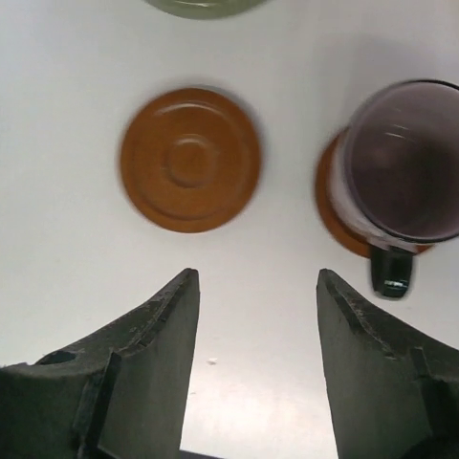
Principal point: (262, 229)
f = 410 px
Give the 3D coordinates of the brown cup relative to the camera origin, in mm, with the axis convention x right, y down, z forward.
(111, -52, 289)

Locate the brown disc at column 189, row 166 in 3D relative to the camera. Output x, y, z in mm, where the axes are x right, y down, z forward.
(-55, -48, 312)

